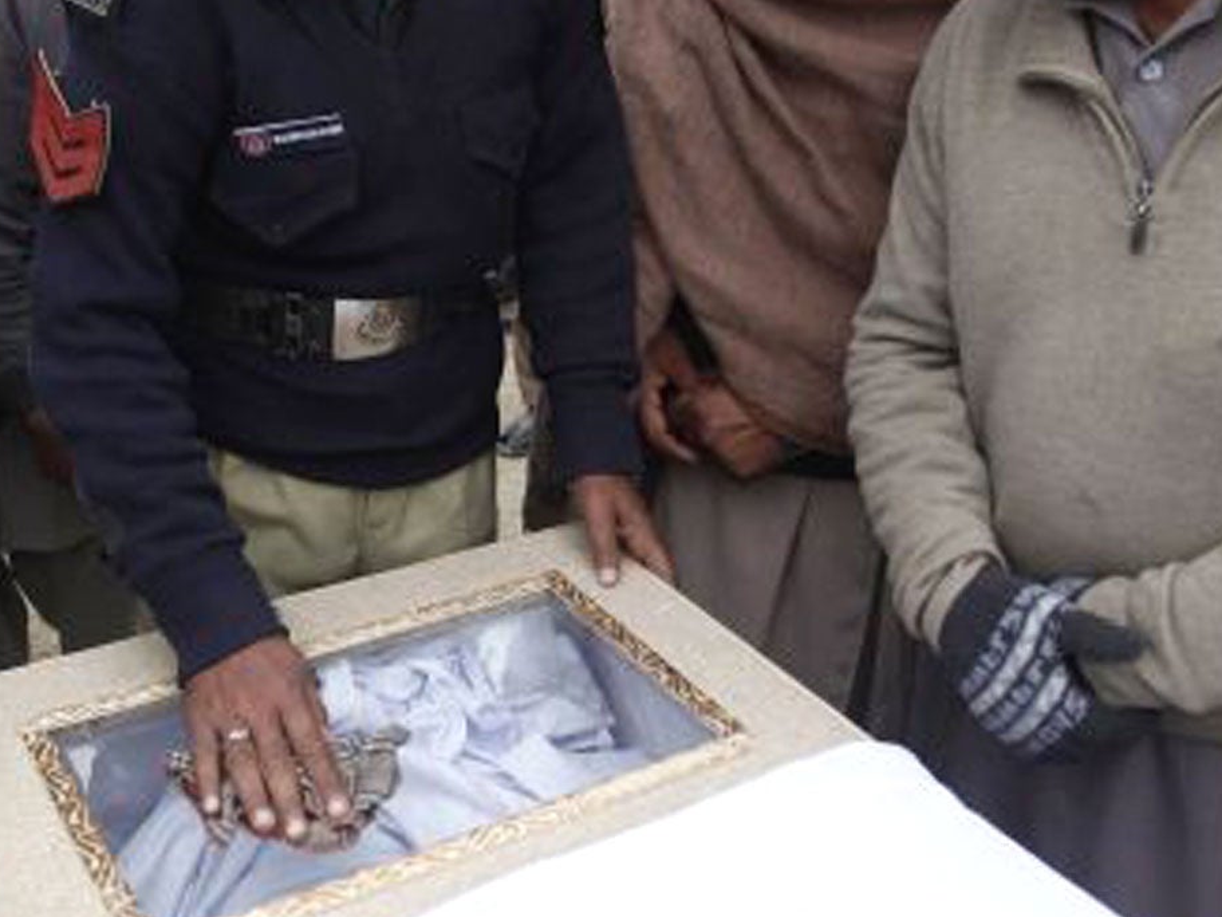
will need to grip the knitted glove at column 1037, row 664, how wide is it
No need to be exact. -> I'd put it at 11 cm.
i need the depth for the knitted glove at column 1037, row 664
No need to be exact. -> Somewhere near 120 cm.
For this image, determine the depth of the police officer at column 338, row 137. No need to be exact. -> The camera is 132 cm from the police officer at column 338, row 137.
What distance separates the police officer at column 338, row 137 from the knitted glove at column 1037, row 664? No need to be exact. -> Close to 65 cm.
